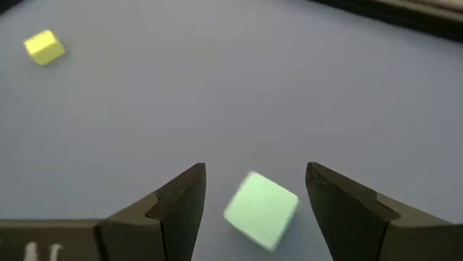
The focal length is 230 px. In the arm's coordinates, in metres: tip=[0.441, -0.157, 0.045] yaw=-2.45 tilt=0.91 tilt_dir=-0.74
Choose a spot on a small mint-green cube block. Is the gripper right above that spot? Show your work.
Small mint-green cube block: pixel (261, 210)
Where the gripper would land: (258, 184)
Error right in the picture ≈ 0.001 m
Error up in the picture ≈ -0.013 m
Picture right, in the arm's axes = (cos(yaw), sin(yaw)) = (cos(-2.45), sin(-2.45)) = (-0.770, -0.638)
Picture up, in the arm's axes = (-sin(yaw), cos(yaw)) = (0.638, -0.770)
Move = error right × picture right + error up × picture up = 0.001 × (-0.770, -0.638) + (-0.013) × (0.638, -0.770) = (-0.009, 0.009) m
Target = tip + move = (0.441, -0.157) + (-0.009, 0.009) = (0.432, -0.148) m
Length of the move = √((-0.009)² + 0.009²) = 0.013 m
Lined up (within 0.02 m)? 0.013 < 0.02, so yes
